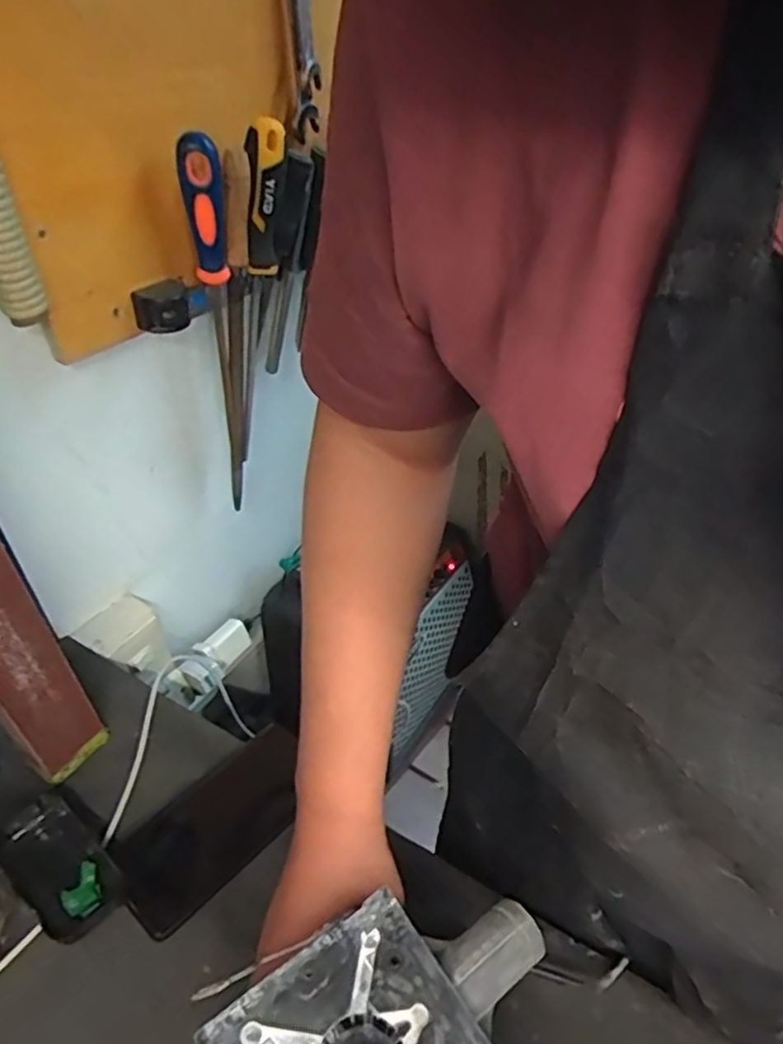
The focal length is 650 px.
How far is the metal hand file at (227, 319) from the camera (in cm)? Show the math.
Opposite edges: (179, 136), (241, 505)
Physical size ≈ 32.9 cm
Size in pixels = √((241 - 179)² + (505 - 136)²) = 374 px
Depth = focal length · physical size / size in pixels = 650 · 32.9 / 374 = 57.2 cm
